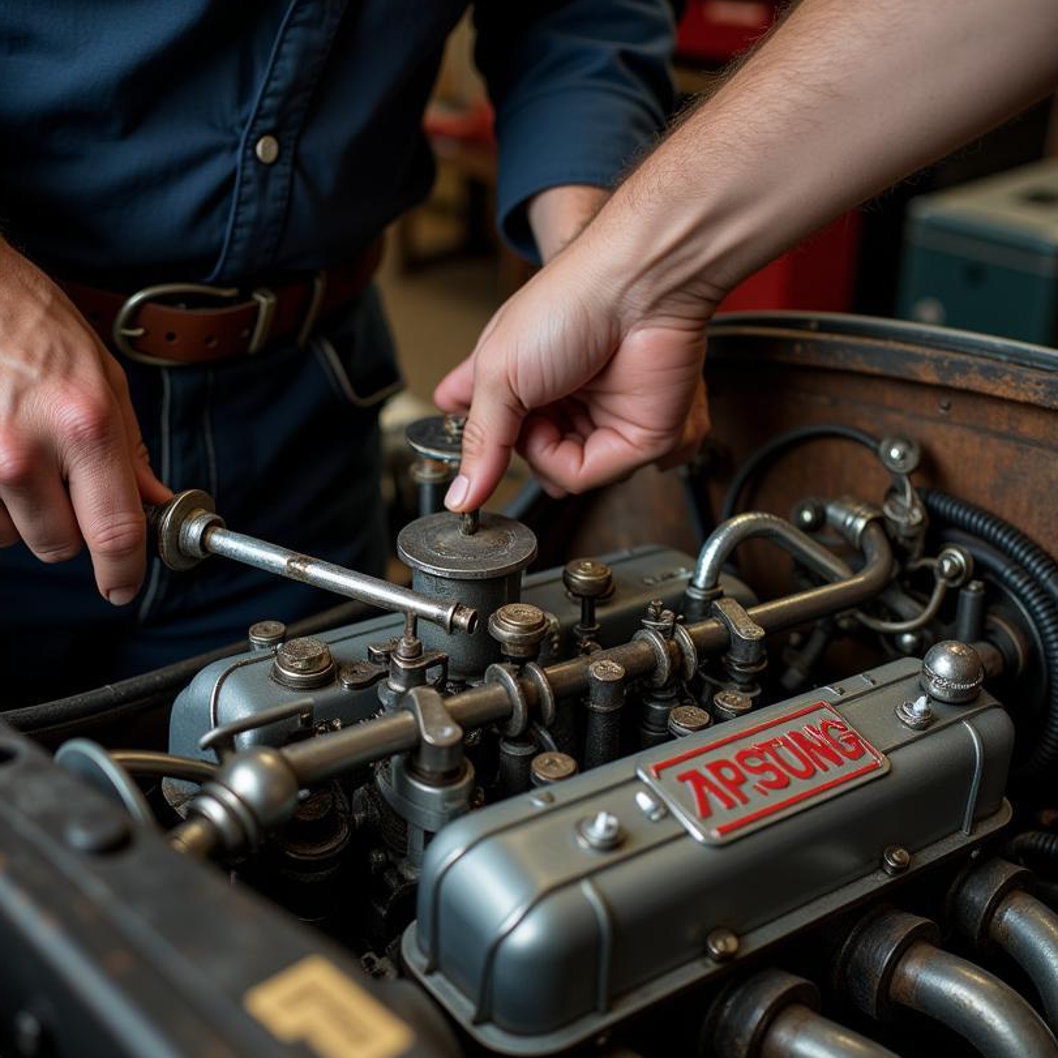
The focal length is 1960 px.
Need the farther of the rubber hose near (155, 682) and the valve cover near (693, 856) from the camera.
rubber hose

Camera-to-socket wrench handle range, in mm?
784

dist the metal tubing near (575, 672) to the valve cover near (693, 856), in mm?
96

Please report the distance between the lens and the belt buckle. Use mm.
936

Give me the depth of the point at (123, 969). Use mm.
550

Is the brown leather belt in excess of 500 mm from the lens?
yes

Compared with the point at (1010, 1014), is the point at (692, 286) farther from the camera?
yes

